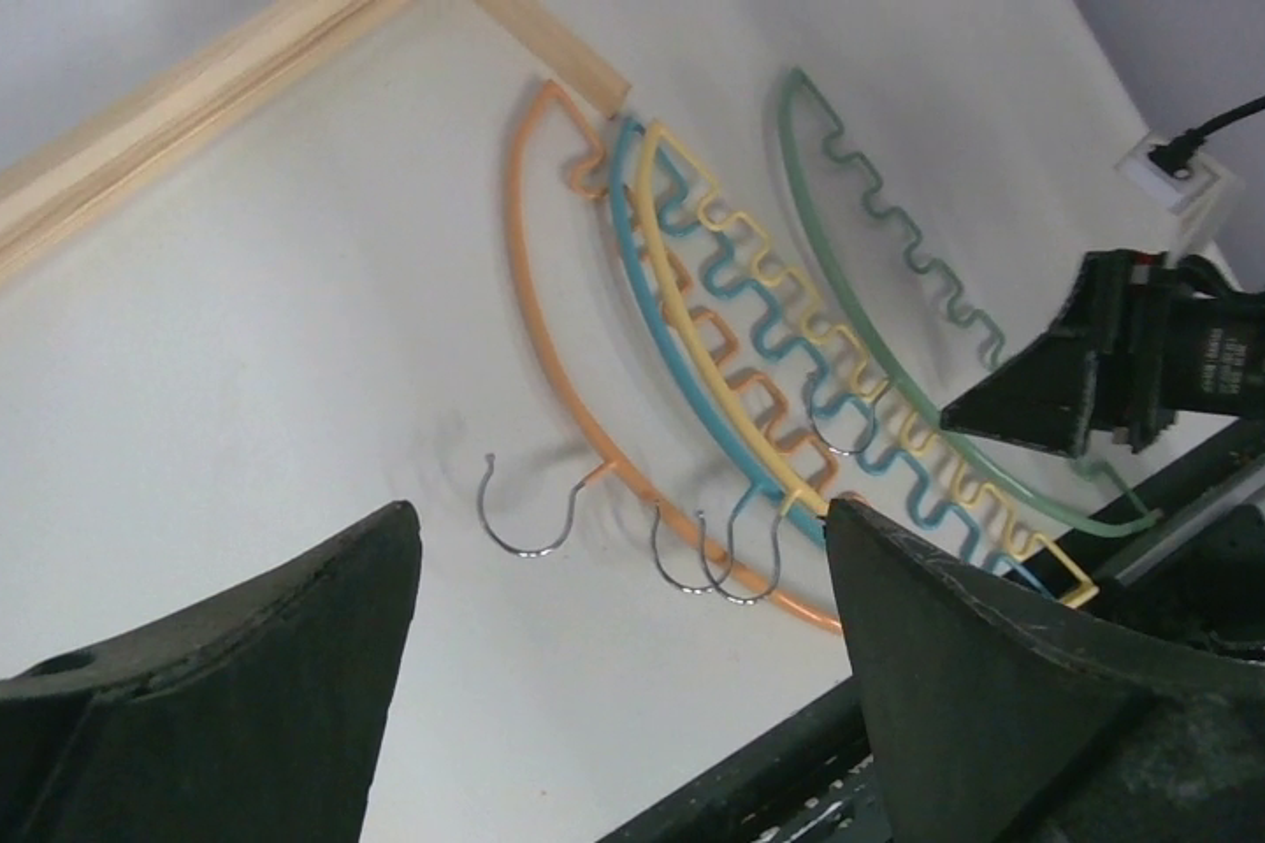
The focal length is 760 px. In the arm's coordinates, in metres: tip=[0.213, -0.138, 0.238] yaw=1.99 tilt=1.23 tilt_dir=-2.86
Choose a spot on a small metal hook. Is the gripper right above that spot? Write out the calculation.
Small metal hook: pixel (691, 589)
Spot straight below the gripper: (455, 610)
Error right in the picture: about 0.122 m
Error up in the picture: about 0.013 m
Picture right, in the arm's axes = (cos(yaw), sin(yaw)) = (cos(1.99), sin(1.99)) = (-0.407, 0.913)
Picture up, in the arm's axes = (-sin(yaw), cos(yaw)) = (-0.913, -0.407)
Move = error right * picture right + error up * picture up = 0.122 * (-0.407, 0.913) + 0.013 * (-0.913, -0.407) = (-0.062, 0.106) m
Goal = tip + move = (0.213, -0.138) + (-0.062, 0.106) = (0.151, -0.032) m
Length of the move = sqrt((-0.062)^2 + 0.106^2) = 0.123 m
Lined up (within 0.02 m)? 0.123 >= 0.02, so no
